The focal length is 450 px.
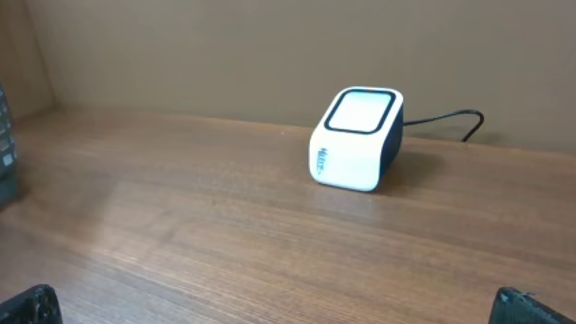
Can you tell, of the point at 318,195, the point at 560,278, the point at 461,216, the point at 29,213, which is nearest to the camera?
the point at 560,278

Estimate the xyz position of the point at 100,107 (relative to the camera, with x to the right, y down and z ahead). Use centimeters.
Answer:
(-41.2, -11.9, 96.1)

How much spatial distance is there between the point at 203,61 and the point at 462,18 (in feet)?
1.444

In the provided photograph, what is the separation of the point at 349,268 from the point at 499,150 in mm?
304

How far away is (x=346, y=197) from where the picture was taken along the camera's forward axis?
0.516 m

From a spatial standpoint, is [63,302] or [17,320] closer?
[17,320]

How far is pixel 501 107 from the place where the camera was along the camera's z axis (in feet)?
1.911

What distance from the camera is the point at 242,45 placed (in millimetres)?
739

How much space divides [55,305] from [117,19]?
0.863 meters

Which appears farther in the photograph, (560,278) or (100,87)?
(100,87)

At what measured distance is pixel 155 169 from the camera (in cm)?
63.9

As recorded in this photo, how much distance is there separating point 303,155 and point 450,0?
0.908 feet

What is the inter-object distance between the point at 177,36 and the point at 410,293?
62.1 centimetres

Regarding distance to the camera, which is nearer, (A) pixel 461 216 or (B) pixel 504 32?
(A) pixel 461 216

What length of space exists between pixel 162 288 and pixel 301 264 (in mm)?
128

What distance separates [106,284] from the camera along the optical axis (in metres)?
0.419

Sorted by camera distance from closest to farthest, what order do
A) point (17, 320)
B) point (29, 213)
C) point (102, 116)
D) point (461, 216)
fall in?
point (17, 320)
point (461, 216)
point (29, 213)
point (102, 116)

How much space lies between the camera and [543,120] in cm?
56.3

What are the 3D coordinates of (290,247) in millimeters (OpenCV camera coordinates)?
(2, 84, 441)

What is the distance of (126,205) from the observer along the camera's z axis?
1.818ft

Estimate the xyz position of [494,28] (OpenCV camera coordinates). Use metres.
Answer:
(0.254, -0.165, 0.547)

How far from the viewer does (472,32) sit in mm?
561

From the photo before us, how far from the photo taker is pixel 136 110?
0.922 m
